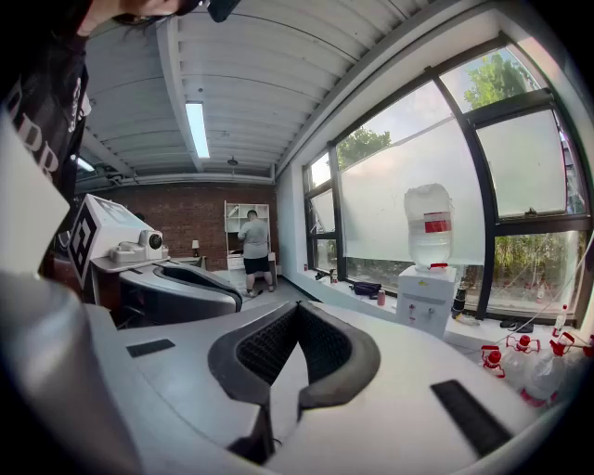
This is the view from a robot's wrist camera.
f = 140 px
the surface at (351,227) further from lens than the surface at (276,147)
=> no
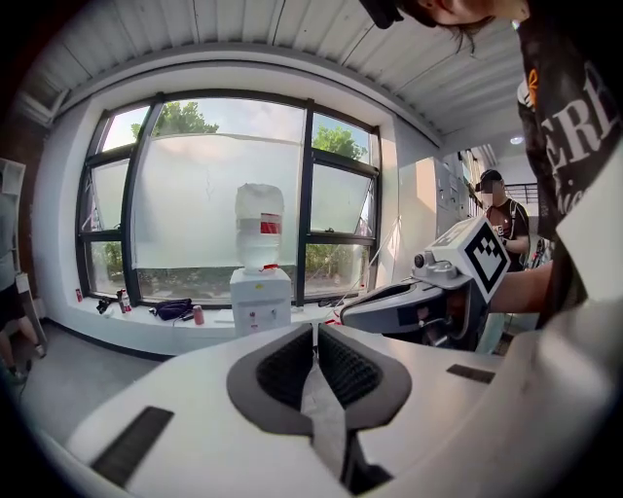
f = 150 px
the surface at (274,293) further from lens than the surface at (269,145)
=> no
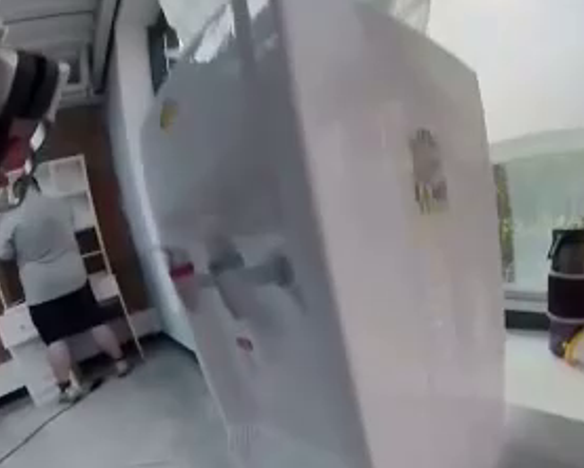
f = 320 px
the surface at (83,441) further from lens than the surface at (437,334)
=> yes
